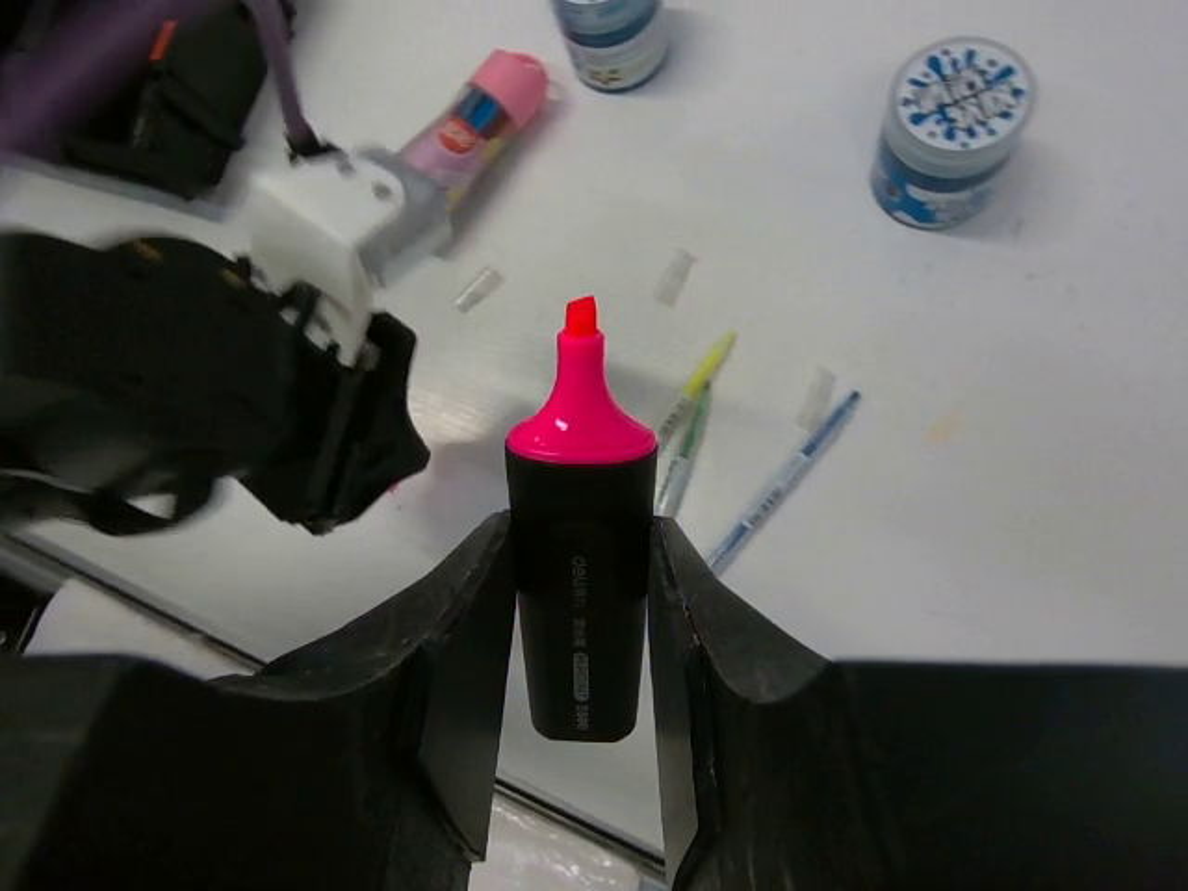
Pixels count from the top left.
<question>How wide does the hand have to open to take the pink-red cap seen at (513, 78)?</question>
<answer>approx. 42 mm</answer>
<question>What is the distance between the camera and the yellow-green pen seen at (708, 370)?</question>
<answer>approx. 405 mm</answer>
